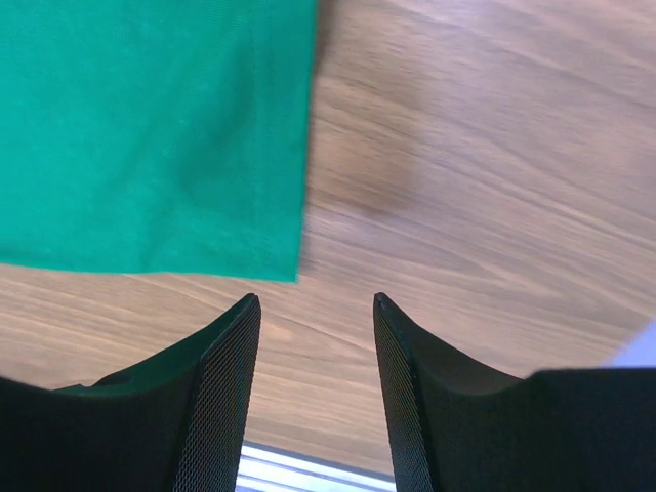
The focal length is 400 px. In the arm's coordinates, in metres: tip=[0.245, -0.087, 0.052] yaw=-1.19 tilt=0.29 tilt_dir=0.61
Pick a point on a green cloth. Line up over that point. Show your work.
Green cloth: at (154, 123)
Where the gripper would land: (323, 238)
Offset right in the image: about -0.065 m
Offset up in the image: about 0.054 m
Image right, in the arm's axes = (cos(yaw), sin(yaw)) = (cos(-1.19), sin(-1.19)) = (0.372, -0.928)
Image up, in the arm's axes = (-sin(yaw), cos(yaw)) = (0.928, 0.372)
Move = offset right * image right + offset up * image up = -0.065 * (0.372, -0.928) + 0.054 * (0.928, 0.372) = (0.026, 0.080) m
Goal = tip + move = (0.245, -0.087) + (0.026, 0.080) = (0.271, -0.007) m
Length of the move = sqrt(0.026^2 + 0.080^2) = 0.084 m
Lined up before the move (within 0.02 m)? 0.084 >= 0.02, so no
